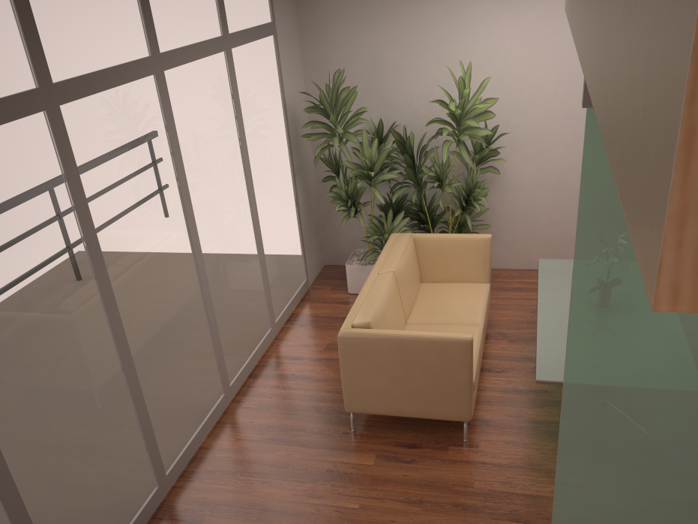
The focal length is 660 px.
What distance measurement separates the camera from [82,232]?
11.0ft

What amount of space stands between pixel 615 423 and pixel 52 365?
2552mm

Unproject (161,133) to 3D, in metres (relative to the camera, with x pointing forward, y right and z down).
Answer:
(4.09, -1.13, -0.77)

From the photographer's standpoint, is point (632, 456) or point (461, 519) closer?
point (632, 456)

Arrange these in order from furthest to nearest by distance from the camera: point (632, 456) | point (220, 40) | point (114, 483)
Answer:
point (220, 40)
point (114, 483)
point (632, 456)

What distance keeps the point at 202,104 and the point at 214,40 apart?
49 centimetres

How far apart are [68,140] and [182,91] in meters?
1.21

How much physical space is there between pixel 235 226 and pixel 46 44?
213cm

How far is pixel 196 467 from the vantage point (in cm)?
433

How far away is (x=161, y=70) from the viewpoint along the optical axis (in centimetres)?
409

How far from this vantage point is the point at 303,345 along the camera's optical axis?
5.73 m

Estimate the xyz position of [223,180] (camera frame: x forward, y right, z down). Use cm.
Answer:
(489, -91, -58)

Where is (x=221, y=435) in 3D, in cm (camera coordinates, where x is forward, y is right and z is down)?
(463, -91, 124)

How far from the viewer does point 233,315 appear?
5.06m

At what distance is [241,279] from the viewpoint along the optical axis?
5208 mm

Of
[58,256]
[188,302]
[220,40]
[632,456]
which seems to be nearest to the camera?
[632,456]

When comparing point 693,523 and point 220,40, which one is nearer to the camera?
point 693,523

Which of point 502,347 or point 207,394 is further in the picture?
point 502,347

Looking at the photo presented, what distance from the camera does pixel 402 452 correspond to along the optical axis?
14.1 ft

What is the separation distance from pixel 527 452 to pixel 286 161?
133 inches

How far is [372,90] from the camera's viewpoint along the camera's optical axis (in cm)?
646

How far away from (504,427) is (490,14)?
358 centimetres

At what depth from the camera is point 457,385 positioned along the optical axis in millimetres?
4175
